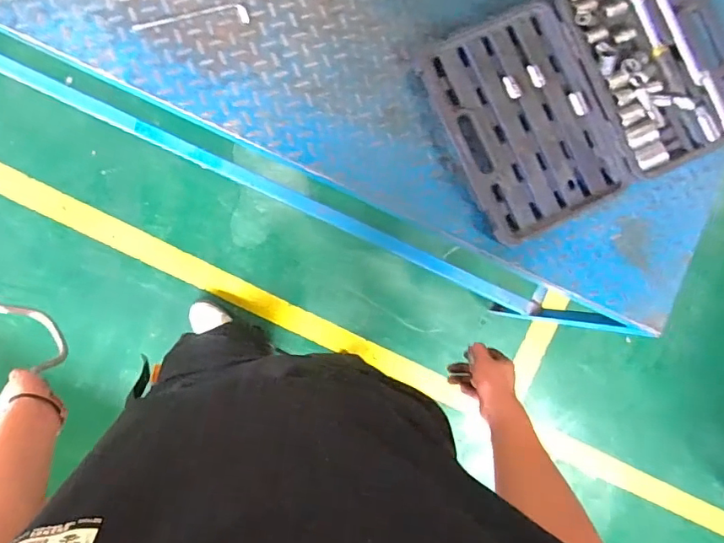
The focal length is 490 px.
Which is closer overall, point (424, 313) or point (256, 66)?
point (256, 66)

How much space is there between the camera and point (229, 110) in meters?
0.84

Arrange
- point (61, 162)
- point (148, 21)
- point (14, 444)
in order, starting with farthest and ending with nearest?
1. point (61, 162)
2. point (148, 21)
3. point (14, 444)

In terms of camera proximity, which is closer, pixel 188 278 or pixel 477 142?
pixel 477 142

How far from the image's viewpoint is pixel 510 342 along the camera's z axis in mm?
1659

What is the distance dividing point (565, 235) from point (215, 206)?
1037 millimetres

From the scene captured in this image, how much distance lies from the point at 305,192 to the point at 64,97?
2.405 ft

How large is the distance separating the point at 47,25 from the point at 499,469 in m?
0.96

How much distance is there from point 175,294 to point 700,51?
1.40 meters

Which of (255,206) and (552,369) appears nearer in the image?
(255,206)

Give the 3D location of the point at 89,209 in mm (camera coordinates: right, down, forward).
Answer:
(-847, -192, 1494)

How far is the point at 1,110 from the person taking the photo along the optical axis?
1369mm

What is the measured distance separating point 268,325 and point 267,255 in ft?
0.74

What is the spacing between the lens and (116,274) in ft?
4.83

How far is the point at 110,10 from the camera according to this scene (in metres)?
0.81

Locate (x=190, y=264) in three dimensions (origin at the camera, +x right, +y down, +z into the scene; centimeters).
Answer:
(-54.2, -2.2, 152.2)

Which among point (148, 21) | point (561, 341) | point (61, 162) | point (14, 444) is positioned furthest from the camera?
point (561, 341)

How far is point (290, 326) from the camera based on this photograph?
155.9 centimetres

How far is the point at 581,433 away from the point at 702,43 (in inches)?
56.25

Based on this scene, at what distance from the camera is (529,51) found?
905 millimetres

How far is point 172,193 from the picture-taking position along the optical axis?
1499mm

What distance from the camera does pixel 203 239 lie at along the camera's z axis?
154.9 centimetres

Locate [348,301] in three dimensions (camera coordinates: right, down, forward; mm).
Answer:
(-49, 102, 1652)
